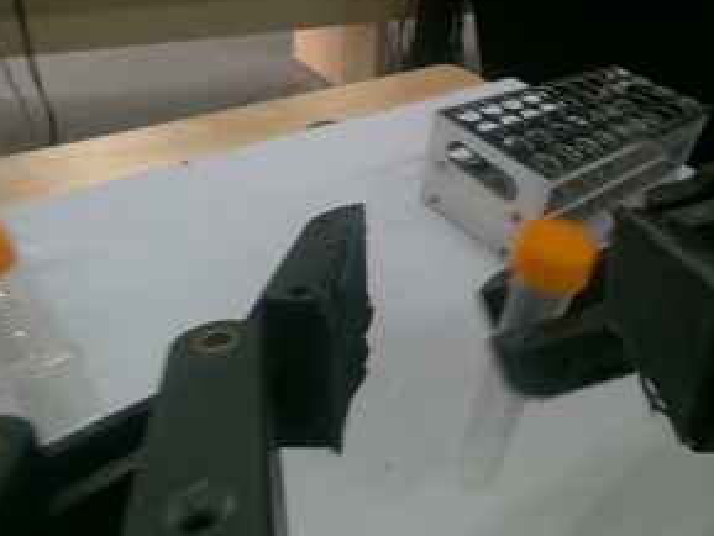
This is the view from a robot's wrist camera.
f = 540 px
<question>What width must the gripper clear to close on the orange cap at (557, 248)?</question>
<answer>0.8 inches</answer>
